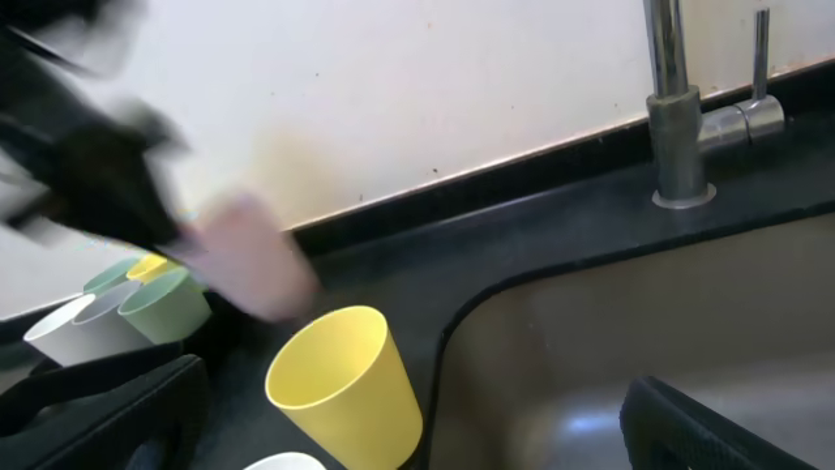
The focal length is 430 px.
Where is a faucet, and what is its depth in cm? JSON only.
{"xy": [692, 135], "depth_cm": 33.1}
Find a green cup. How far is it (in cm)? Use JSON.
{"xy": [166, 311], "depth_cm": 42.4}
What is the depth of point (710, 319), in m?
0.342
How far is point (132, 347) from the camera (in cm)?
46.5
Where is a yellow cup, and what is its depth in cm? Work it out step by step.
Pixel: (369, 410)
Opposite edges: (290, 419), (404, 374)
Size in pixels = √((404 − 290)² + (419 − 374)²) = 123 px
Physical size ≈ 6.5 cm
Depth = focal length × physical size ÷ size in pixels = 430 × 6.5 ÷ 123 = 22.7 cm
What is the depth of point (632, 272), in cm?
34.1
